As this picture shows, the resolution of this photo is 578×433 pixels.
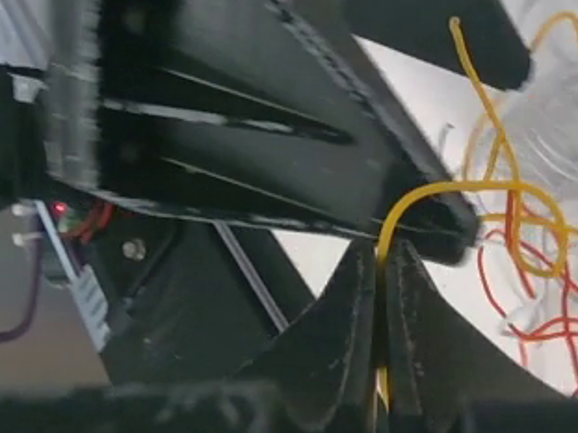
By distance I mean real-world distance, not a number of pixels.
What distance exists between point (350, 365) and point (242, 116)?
6.9 centimetres

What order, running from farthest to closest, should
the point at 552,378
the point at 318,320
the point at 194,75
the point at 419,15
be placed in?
the point at 552,378 > the point at 419,15 > the point at 194,75 > the point at 318,320

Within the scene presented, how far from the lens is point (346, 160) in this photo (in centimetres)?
14.4

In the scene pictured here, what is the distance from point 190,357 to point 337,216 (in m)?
0.312

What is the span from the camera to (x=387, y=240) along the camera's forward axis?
0.139 m

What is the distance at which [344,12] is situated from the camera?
23.3 cm

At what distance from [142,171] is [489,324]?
0.212 meters

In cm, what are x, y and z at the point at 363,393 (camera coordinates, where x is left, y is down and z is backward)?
(-0.8, 1.9, -7.7)

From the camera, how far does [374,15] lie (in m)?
0.229

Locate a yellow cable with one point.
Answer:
(446, 186)

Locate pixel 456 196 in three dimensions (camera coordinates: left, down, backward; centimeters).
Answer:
(-3.3, -0.4, -14.1)

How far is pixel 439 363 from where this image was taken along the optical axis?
3.30 inches

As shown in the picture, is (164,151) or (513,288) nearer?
(164,151)

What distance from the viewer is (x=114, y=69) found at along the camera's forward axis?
0.449 ft

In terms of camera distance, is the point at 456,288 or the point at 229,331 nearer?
the point at 456,288

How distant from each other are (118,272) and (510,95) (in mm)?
291

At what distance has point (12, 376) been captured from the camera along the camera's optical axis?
58.7cm

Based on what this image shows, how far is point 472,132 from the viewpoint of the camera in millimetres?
328
